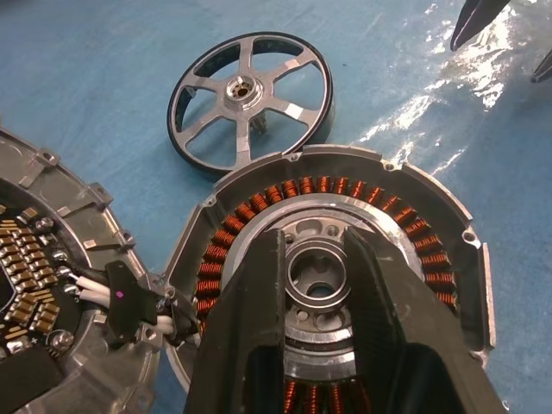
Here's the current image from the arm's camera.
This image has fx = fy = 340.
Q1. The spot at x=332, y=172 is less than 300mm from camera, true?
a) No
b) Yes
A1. b) Yes

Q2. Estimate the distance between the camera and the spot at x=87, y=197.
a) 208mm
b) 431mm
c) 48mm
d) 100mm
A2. d) 100mm

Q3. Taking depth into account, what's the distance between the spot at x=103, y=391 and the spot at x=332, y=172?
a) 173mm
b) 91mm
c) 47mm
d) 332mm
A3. b) 91mm

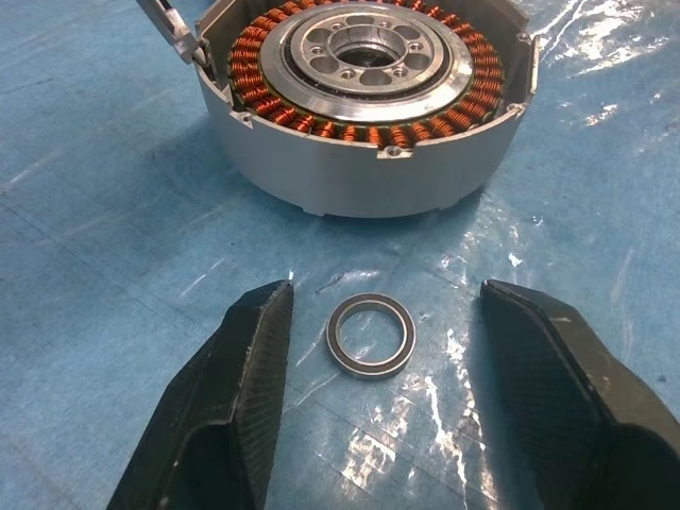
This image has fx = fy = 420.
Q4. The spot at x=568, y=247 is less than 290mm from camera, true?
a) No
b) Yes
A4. b) Yes

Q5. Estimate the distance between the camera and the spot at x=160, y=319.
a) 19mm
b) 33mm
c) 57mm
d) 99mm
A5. d) 99mm

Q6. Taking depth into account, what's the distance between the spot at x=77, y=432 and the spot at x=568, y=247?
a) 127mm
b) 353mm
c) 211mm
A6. a) 127mm

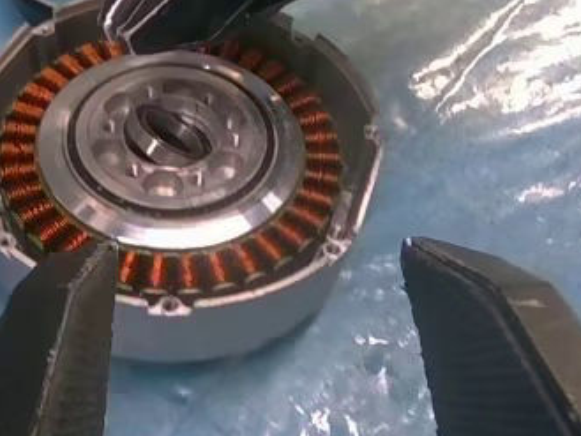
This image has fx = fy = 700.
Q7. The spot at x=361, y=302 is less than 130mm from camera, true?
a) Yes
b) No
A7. b) No

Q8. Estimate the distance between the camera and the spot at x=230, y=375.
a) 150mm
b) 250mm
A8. a) 150mm

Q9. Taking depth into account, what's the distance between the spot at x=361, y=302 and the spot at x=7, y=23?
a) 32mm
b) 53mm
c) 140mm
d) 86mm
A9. c) 140mm

